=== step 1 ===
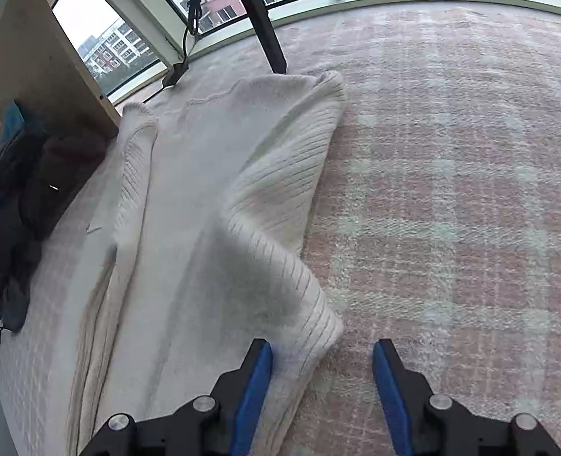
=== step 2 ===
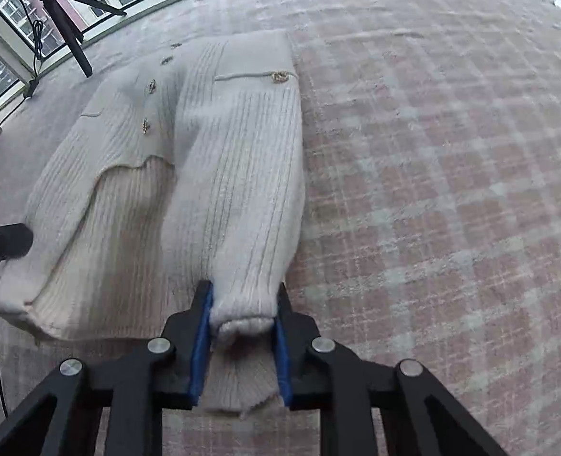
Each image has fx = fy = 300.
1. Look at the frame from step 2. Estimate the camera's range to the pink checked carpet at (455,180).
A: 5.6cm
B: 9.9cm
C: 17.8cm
C
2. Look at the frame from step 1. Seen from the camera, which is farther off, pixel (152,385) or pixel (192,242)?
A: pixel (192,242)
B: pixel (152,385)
A
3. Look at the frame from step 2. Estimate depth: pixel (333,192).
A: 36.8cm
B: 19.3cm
B
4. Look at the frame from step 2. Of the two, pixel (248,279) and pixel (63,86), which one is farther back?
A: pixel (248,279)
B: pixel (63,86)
B
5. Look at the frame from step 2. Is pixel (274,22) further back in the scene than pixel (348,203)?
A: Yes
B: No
A
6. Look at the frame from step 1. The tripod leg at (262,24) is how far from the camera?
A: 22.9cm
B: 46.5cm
A
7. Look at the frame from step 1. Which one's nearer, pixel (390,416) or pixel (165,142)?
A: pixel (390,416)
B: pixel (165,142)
A
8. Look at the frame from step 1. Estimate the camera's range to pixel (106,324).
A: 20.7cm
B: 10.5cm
A
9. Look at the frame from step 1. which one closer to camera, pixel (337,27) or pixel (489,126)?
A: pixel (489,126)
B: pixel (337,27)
A
